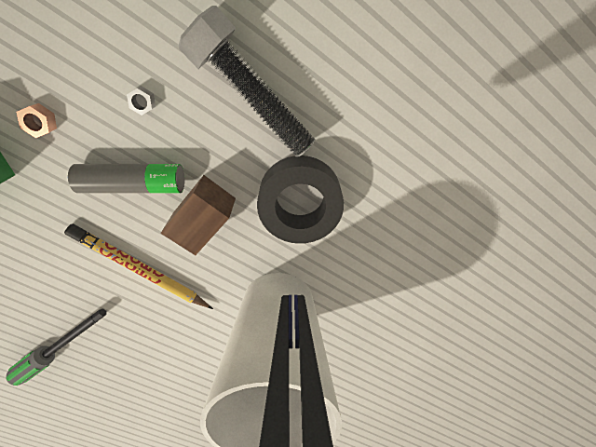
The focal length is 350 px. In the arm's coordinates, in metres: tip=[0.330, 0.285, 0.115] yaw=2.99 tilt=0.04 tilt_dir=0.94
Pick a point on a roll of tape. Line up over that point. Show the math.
Roll of tape: pixel (305, 223)
Spot straight below the gripper: (293, 193)
Gap right in the image ≈ 0.008 m
Gap up in the image ≈ -0.016 m
Image right, in the arm's axes = (cos(yaw), sin(yaw)) = (cos(2.99), sin(2.99)) = (-0.989, 0.151)
Image up, in the arm's axes = (-sin(yaw), cos(yaw)) = (-0.151, -0.989)
Move = gap right · image right + gap up · image up = 0.008 · (-0.989, 0.151) + (-0.016) · (-0.151, -0.989) = (-0.005, 0.017) m
Target = tip + move = (0.330, 0.285) + (-0.005, 0.017) = (0.325, 0.302) m
Distance to move = √((-0.005)² + 0.017²) = 0.018 m
Lined up before the move (within 0.02 m)? 0.018 < 0.02, so yes
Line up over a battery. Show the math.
Battery: pixel (127, 178)
Spot straight below the gripper: (293, 193)
Gap right in the image ≈ -0.100 m
Gap up in the image ≈ 0.019 m
Image right, in the arm's axes = (cos(yaw), sin(yaw)) = (cos(2.99), sin(2.99)) = (-0.989, 0.151)
Image up, in the arm's axes = (-sin(yaw), cos(yaw)) = (-0.151, -0.989)
Move = gap right · image right + gap up · image up = -0.100 · (-0.989, 0.151) + 0.019 · (-0.151, -0.989) = (0.096, -0.034) m
Target = tip + move = (0.330, 0.285) + (0.096, -0.034) = (0.426, 0.251) m
Distance to move = √(0.096² + (-0.034)²) = 0.102 m
Lined up before the move (within 0.02 m)? 0.102 ≥ 0.02, so no
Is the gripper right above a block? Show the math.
Block: pixel (199, 215)
Spot straight below the gripper: (293, 193)
Gap right in the image ≈ -0.058 m
Gap up in the image ≈ -0.001 m
Image right, in the arm's axes = (cos(yaw), sin(yaw)) = (cos(2.99), sin(2.99)) = (-0.989, 0.151)
Image up, in the arm's axes = (-sin(yaw), cos(yaw)) = (-0.151, -0.989)
Move = gap right · image right + gap up · image up = -0.058 · (-0.989, 0.151) + (-0.001) · (-0.151, -0.989) = (0.058, -0.008) m
Target = tip + move = (0.330, 0.285) + (0.058, -0.008) = (0.388, 0.277) m
Distance to move = √(0.058² + (-0.008)²) = 0.059 m
Lined up (within 0.02 m)? 0.059 ≥ 0.02, so no
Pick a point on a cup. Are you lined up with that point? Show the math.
Cup: pixel (254, 367)
Spot straight below the gripper: (293, 193)
Gap right in the image ≈ -0.022 m
Gap up in the image ≈ -0.058 m
Image right, in the arm's axes = (cos(yaw), sin(yaw)) = (cos(2.99), sin(2.99)) = (-0.989, 0.151)
Image up, in the arm's axes = (-sin(yaw), cos(yaw)) = (-0.151, -0.989)
Move = gap right · image right + gap up · image up = -0.022 · (-0.989, 0.151) + (-0.058) · (-0.151, -0.989) = (0.031, 0.054) m
Target = tip + move = (0.330, 0.285) + (0.031, 0.054) = (0.361, 0.339) m
Distance to move = √(0.031² + 0.054²) = 0.062 m
Lined up (within 0.02 m)? 0.062 ≥ 0.02, so no
